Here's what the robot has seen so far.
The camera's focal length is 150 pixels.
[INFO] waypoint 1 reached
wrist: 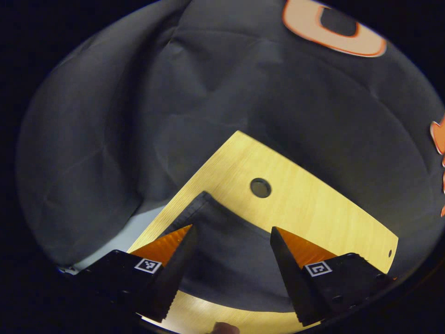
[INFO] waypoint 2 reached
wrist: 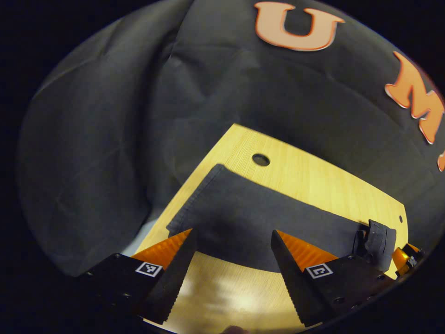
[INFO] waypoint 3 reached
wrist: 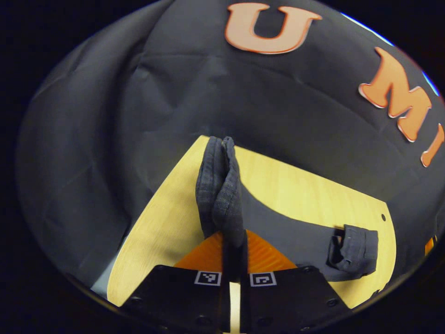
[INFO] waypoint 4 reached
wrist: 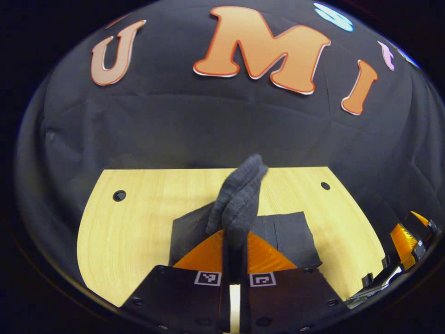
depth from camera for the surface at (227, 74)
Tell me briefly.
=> About 315 mm.
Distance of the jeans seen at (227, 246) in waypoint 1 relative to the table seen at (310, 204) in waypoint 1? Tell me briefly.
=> Just about 253 mm.
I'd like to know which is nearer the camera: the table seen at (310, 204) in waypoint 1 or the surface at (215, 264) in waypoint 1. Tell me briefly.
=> That would be the surface at (215, 264) in waypoint 1.
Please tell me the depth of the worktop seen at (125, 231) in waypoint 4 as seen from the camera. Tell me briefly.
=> That's 360 mm.
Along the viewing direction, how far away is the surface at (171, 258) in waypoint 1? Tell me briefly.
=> Estimated at 88 mm.
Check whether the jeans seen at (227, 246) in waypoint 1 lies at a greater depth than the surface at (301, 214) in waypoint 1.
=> no
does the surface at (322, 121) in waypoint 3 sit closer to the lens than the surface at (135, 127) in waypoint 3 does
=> yes
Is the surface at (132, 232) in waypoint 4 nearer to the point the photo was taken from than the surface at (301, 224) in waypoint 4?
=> yes
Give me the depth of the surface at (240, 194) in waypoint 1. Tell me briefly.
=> The camera is 323 mm from the surface at (240, 194) in waypoint 1.
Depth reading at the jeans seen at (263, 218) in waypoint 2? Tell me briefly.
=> Its depth is about 292 mm.
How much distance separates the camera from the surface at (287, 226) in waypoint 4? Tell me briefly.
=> About 414 mm from the camera.
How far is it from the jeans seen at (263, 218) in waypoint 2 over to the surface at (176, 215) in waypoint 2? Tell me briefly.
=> About 183 mm.
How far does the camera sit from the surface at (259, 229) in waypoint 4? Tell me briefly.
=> Looks like 400 mm.
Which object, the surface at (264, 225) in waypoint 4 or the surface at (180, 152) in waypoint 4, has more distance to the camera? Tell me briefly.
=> That's the surface at (180, 152) in waypoint 4.
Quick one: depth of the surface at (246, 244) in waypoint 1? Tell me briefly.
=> 253 mm.
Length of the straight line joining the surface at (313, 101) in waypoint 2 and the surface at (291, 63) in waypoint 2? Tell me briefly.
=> Estimated: 151 mm.
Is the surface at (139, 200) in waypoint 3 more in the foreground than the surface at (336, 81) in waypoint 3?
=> no
